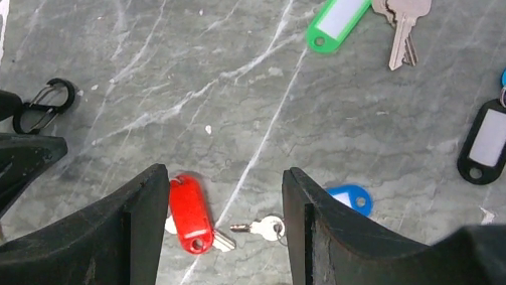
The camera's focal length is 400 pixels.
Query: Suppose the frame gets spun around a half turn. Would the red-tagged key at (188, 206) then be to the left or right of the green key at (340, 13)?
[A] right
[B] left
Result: [A] right
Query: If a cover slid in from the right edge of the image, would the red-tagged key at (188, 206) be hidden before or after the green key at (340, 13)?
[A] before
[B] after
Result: [B] after
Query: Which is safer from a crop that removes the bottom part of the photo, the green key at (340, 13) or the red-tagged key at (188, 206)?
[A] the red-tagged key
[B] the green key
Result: [B] the green key
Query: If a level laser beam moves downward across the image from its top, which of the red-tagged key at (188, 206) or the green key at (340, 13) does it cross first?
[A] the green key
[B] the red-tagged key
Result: [A] the green key
